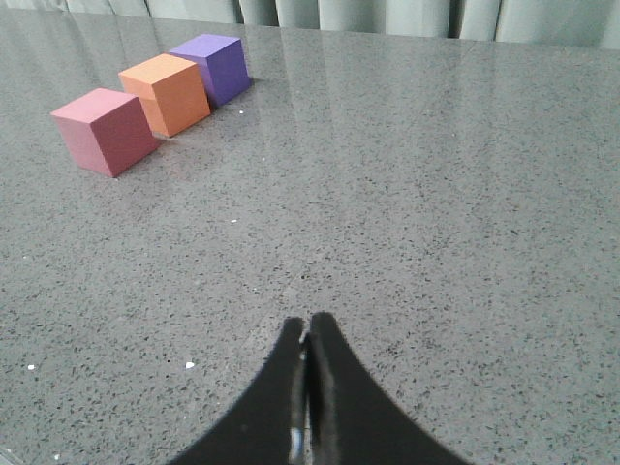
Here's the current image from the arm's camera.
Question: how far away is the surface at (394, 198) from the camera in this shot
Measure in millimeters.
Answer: 388

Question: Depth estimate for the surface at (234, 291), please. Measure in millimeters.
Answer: 329

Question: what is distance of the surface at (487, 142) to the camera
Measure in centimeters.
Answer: 43

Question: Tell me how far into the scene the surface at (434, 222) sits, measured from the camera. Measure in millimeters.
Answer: 360

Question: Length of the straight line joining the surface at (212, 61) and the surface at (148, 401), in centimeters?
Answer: 38

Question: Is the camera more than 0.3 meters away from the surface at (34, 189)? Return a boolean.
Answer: True

